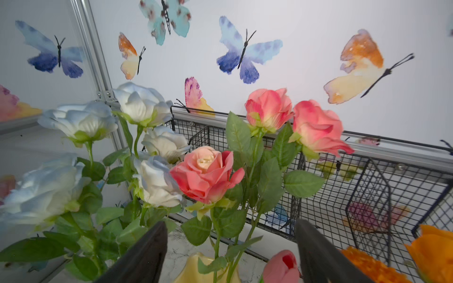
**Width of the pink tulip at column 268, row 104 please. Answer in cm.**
Roughly 6.4cm.

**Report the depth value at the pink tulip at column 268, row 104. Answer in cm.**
Roughly 22.6cm.

